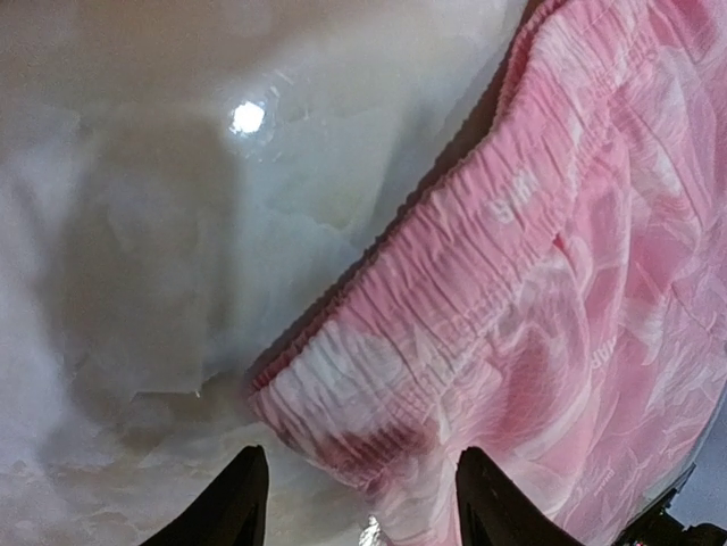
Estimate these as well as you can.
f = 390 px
Nearer to camera: pixel (638, 101), or pixel (153, 317)? Use a full sentence.
Answer:
Of pixel (153, 317) and pixel (638, 101), the one nearer the lens is pixel (153, 317).
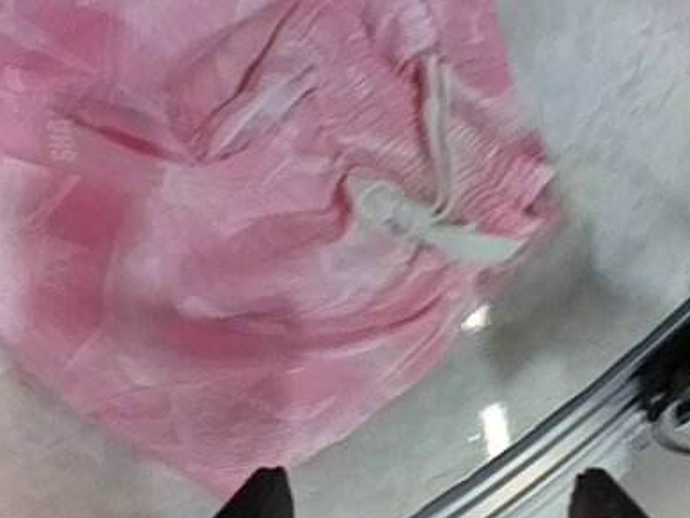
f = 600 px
Nearer to camera: pixel (486, 25), or pixel (589, 353)? Use a full sentence.
Answer:
Of pixel (589, 353) and pixel (486, 25), the one nearer the lens is pixel (486, 25).
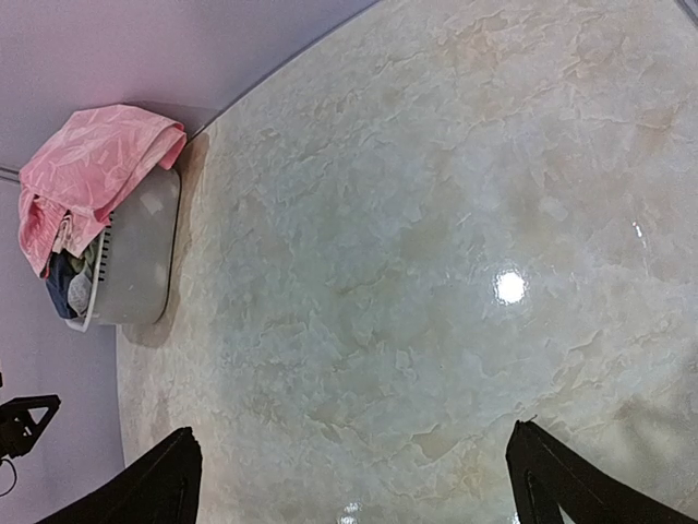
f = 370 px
Nearer to camera: pixel (326, 242), or pixel (657, 241)? Use a full sentence.
Answer:
Of pixel (657, 241) and pixel (326, 242), the one nearer the lens is pixel (657, 241).
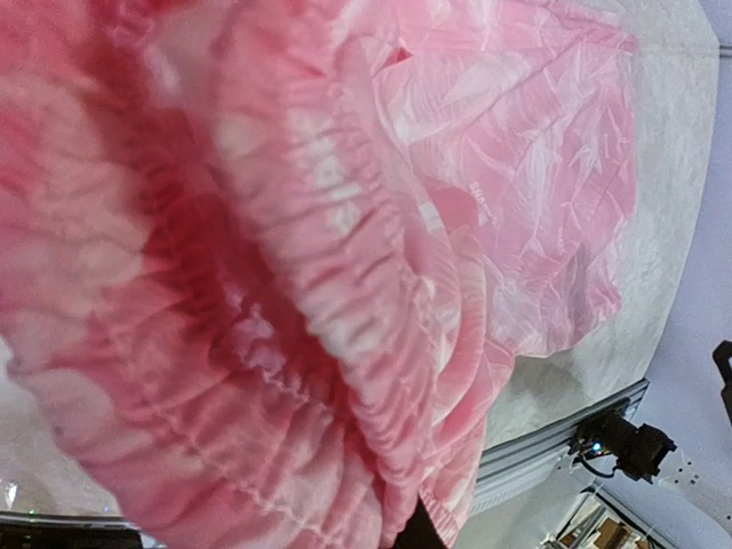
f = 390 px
Nearer to camera: pixel (658, 173), or pixel (546, 216)? Use a full sentence.
Answer:
Of pixel (546, 216) and pixel (658, 173), the one nearer the lens is pixel (546, 216).
